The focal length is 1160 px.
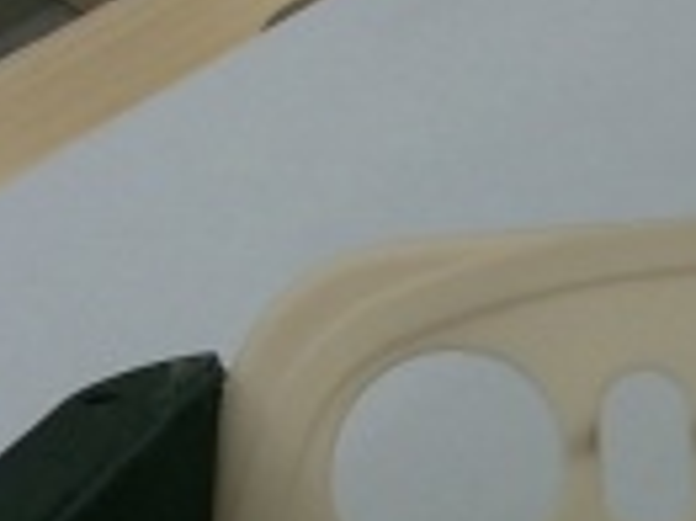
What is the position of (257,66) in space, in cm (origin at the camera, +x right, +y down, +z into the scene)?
(-2.5, -5.8, 37.0)

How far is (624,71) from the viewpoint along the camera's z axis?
32.5cm

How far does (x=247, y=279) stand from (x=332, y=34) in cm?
10.6

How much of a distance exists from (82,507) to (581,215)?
226 mm

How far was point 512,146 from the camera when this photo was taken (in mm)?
313

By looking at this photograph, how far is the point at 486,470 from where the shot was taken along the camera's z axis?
0.783 ft

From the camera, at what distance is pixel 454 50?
0.351 meters

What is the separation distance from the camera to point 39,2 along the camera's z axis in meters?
1.851

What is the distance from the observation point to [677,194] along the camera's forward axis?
0.932 ft

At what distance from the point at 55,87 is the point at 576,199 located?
8.15 inches

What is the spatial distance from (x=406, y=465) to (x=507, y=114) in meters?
0.119

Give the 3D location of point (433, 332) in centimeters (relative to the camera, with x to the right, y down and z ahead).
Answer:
(0.7, 0.5, 8.6)

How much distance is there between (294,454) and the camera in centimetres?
8.8

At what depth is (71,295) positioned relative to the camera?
0.311 meters

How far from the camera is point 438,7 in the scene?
37.0 centimetres

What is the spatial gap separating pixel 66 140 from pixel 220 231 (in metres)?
0.103

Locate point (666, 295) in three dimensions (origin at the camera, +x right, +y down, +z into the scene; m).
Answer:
(0.024, 0.002, 0.083)
